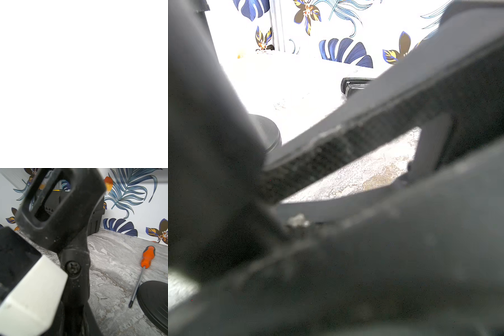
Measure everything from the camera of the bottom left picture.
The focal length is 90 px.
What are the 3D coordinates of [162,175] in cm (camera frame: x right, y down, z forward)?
(30.6, -28.2, 40.0)

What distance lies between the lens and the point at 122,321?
0.19 meters

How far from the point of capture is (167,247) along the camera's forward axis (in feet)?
1.45

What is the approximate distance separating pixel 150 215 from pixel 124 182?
18.9cm

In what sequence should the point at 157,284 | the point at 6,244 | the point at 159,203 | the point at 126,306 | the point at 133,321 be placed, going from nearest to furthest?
the point at 6,244 < the point at 133,321 < the point at 126,306 < the point at 157,284 < the point at 159,203

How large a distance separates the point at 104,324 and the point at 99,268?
14.1cm

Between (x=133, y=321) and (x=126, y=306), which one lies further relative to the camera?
(x=126, y=306)

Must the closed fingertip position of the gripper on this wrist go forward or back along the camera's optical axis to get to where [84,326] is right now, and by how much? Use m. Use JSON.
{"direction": "back", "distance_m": 0.039}

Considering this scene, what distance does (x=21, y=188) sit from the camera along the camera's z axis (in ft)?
1.68

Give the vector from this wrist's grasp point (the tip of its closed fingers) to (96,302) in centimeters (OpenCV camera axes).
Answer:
(3.5, 5.2, 11.4)

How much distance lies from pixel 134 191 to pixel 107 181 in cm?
14.7

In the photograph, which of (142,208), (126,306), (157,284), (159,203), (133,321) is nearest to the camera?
(133,321)

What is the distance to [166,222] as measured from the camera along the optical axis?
45.5 cm

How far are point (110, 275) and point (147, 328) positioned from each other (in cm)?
12.2

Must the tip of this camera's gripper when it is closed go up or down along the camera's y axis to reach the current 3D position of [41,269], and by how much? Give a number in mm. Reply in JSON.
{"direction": "up", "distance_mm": 41}

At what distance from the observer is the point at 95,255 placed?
0.35 m

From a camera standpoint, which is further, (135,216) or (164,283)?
(135,216)

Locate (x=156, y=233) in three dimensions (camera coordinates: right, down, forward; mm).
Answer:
(343, -83, 492)

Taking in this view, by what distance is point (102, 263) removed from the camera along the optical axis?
0.32 m

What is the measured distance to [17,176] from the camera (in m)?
0.48

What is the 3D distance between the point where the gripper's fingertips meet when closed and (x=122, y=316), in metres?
0.15

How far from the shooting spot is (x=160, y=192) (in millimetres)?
423

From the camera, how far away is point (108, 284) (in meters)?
0.25

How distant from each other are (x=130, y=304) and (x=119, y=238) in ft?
1.07

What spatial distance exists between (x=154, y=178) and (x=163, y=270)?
35.1cm

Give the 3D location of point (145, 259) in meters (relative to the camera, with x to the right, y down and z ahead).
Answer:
(0.190, 0.023, 0.318)
